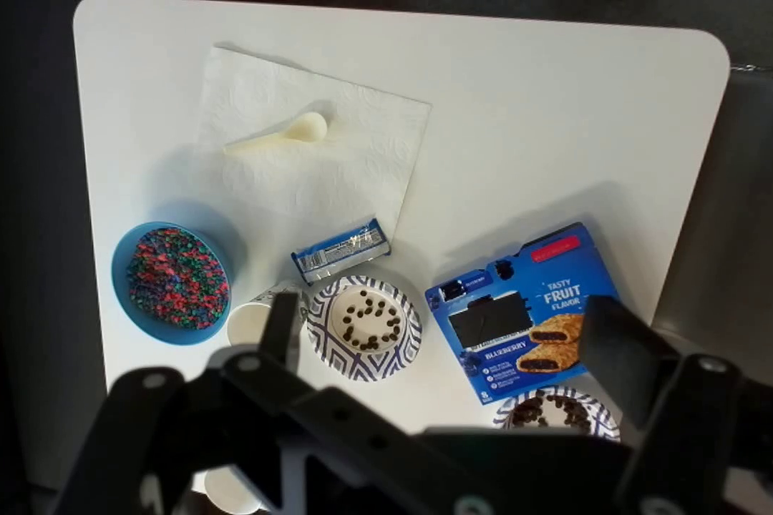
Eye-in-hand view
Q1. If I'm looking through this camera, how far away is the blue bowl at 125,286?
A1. Roughly 73.9cm.

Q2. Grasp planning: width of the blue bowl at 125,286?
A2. Approximately 16.3cm.

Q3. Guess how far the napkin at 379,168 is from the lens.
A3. About 63.8cm.

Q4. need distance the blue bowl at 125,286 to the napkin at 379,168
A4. roughly 39.3cm

